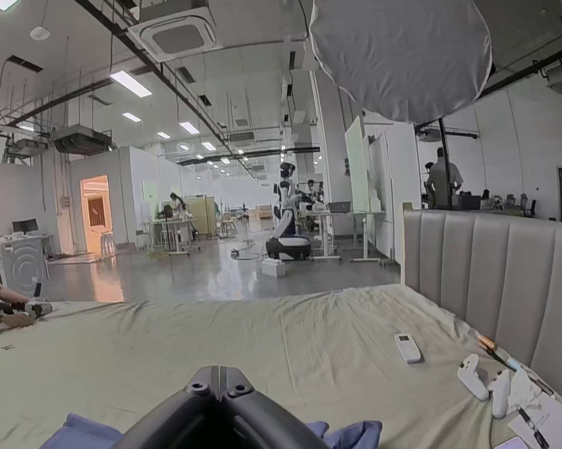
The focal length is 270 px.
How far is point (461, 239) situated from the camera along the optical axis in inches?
31.64

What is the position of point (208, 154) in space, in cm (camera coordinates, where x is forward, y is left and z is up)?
(763.4, 204.3, 206.9)

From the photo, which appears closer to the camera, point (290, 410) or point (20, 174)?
point (290, 410)

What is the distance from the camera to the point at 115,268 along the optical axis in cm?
450.4

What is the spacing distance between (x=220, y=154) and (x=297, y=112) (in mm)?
2495

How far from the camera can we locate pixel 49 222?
18.766 ft

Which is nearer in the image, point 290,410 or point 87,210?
point 290,410

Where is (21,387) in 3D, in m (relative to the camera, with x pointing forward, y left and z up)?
(0.394, 0.656, -0.424)

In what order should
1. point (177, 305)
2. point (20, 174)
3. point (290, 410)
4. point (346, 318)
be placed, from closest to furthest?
point (290, 410)
point (346, 318)
point (177, 305)
point (20, 174)

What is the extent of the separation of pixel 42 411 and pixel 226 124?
8382 mm

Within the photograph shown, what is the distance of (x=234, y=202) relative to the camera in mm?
7395

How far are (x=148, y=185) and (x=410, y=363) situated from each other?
7754 mm

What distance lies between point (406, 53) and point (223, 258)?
4.426 m

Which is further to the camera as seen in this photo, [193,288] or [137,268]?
[137,268]

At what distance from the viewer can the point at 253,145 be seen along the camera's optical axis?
775.3cm

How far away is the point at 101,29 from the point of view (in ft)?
13.117

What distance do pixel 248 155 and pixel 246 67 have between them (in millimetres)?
2536

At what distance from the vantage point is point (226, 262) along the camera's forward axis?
449.7cm

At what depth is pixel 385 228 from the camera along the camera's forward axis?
3.899 m

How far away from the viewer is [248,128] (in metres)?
7.827

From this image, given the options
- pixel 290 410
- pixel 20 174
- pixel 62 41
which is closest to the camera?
pixel 290 410

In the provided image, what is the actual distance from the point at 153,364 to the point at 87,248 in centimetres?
750.7

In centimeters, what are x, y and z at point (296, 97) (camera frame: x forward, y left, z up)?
(722.5, -54.2, 350.9)
